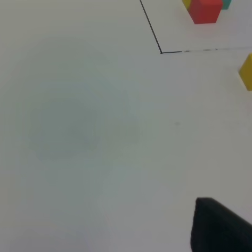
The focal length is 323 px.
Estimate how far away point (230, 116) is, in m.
0.46
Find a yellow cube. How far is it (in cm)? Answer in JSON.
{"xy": [248, 70], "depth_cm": 49.0}
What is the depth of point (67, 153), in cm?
41.2
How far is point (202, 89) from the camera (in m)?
0.49
